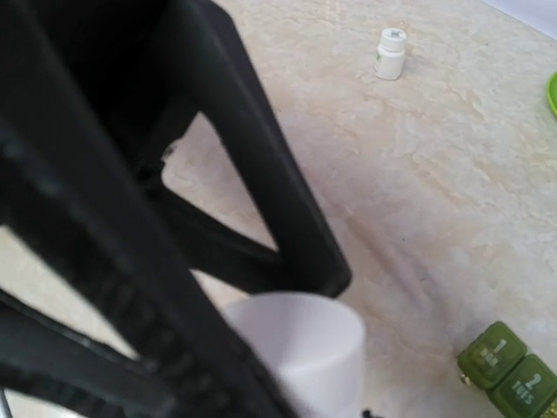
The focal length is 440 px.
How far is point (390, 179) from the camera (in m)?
0.374
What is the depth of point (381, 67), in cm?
45.0
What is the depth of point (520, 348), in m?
0.251
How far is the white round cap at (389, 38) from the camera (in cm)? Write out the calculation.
Physical span: about 2.4 cm
Edges: (381, 37), (404, 42)
Span in pixels = sqrt((404 - 381)^2 + (42 - 37)^2) = 24 px
Distance from the camera = focal length * physical span / span in pixels = 440 * 2.4 / 24 = 44.0 cm
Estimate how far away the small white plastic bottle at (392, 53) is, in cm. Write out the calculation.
Physical span: about 3.0 cm
Edges: (376, 51), (405, 56)
Span in pixels = sqrt((405 - 376)^2 + (56 - 51)^2) = 29 px
Distance from the camera = focal length * physical span / span in pixels = 440 * 3.0 / 29 = 45.5 cm
